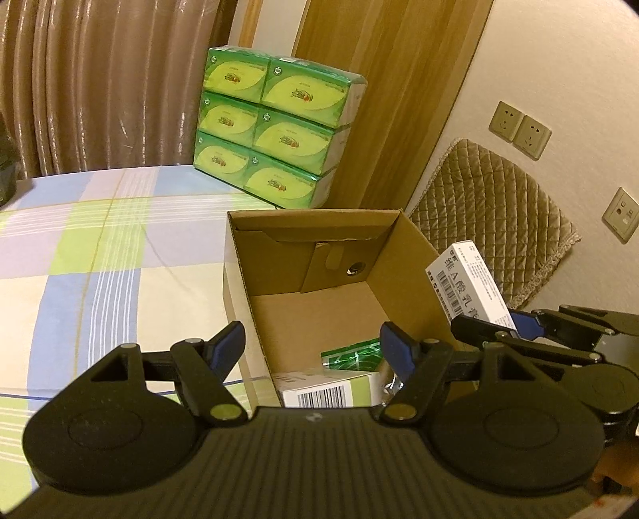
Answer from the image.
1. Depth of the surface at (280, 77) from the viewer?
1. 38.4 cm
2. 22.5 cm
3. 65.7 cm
1
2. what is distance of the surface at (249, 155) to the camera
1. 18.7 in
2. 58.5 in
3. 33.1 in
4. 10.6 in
1
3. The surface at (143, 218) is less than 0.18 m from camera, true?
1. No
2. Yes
1
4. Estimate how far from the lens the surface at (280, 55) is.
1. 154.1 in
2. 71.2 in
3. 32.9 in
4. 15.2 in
4
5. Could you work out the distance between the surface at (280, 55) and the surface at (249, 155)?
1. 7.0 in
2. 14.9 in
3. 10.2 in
1
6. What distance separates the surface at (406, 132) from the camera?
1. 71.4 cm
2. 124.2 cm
1
